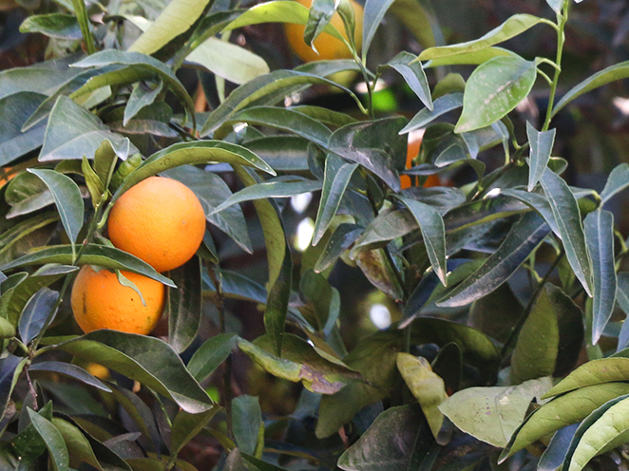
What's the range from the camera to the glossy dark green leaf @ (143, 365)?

41.1 inches.

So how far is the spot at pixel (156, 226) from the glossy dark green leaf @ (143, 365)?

3.4 inches.

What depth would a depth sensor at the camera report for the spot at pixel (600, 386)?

40.2 inches.

